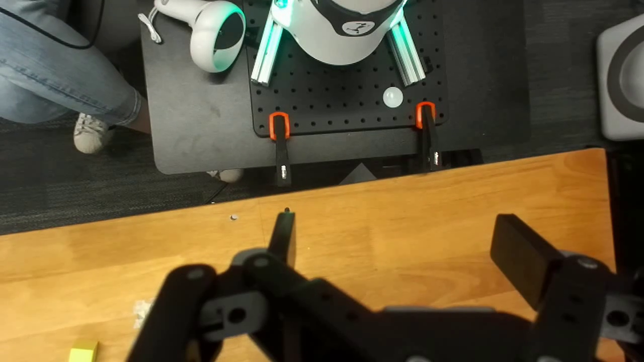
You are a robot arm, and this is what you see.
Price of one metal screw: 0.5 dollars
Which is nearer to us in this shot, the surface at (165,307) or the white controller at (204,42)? The surface at (165,307).
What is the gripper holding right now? Nothing, its jaws are empty
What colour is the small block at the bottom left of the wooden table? Yellow
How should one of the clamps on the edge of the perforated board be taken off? Squeeze its handles to open the jaws
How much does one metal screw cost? One metal screw costs 0.5 dollars.
